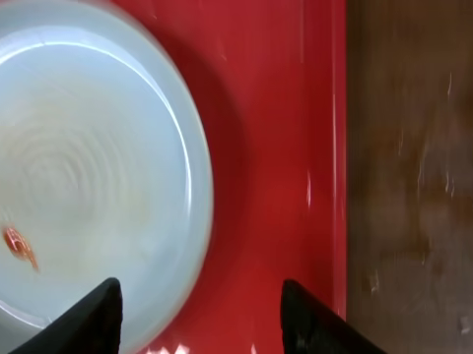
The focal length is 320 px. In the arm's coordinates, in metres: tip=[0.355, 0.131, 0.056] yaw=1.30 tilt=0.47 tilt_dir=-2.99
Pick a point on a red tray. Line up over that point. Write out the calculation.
Red tray: at (283, 117)
Going straight down, the gripper lands at: (226, 246)
Offset right in the picture ≈ 0.026 m
Offset up in the picture ≈ 0.062 m
Picture right, in the arm's axes = (cos(yaw), sin(yaw)) = (cos(1.30), sin(1.30)) = (0.267, 0.964)
Picture up, in the arm's axes = (-sin(yaw), cos(yaw)) = (-0.964, 0.267)
Move = offset right * picture right + offset up * picture up = 0.026 * (0.267, 0.964) + 0.062 * (-0.964, 0.267) = (-0.053, 0.042) m
Goal = tip + move = (0.355, 0.131) + (-0.053, 0.042) = (0.302, 0.173) m
Distance to move = sqrt((-0.053)^2 + 0.042^2) = 0.068 m
Already lined up (within 0.02 m)? 0.068 >= 0.02, so no
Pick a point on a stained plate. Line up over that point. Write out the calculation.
Stained plate: at (56, 147)
Going straight down, the gripper lands at: (226, 246)
Offset right in the picture ≈ -0.087 m
Offset up in the picture ≈ 0.048 m
Picture right, in the arm's axes = (cos(yaw), sin(yaw)) = (cos(1.30), sin(1.30)) = (0.267, 0.964)
Picture up, in the arm's axes = (-sin(yaw), cos(yaw)) = (-0.964, 0.267)
Move = offset right * picture right + offset up * picture up = -0.087 * (0.267, 0.964) + 0.048 * (-0.964, 0.267) = (-0.070, -0.071) m
Goal = tip + move = (0.355, 0.131) + (-0.070, -0.071) = (0.285, 0.060) m
Distance to move = sqrt((-0.070)^2 + (-0.071)^2) = 0.100 m
Already lined up (within 0.02 m)? 0.100 >= 0.02, so no
